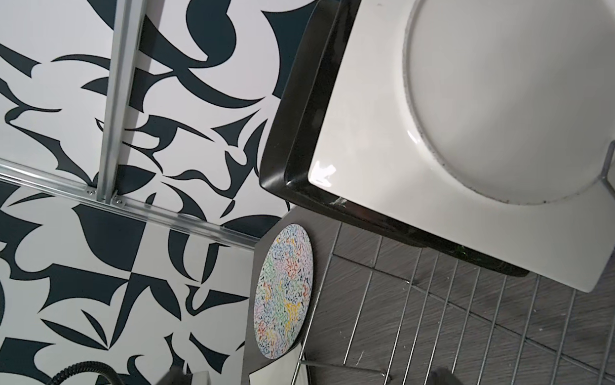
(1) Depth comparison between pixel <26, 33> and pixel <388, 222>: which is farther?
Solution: Pixel <26, 33>
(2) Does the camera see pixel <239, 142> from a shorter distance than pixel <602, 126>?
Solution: No
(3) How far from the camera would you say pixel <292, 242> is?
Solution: Approximately 71.0 cm
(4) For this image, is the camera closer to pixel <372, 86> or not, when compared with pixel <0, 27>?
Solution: Yes
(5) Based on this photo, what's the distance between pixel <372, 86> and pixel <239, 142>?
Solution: Approximately 50.4 cm
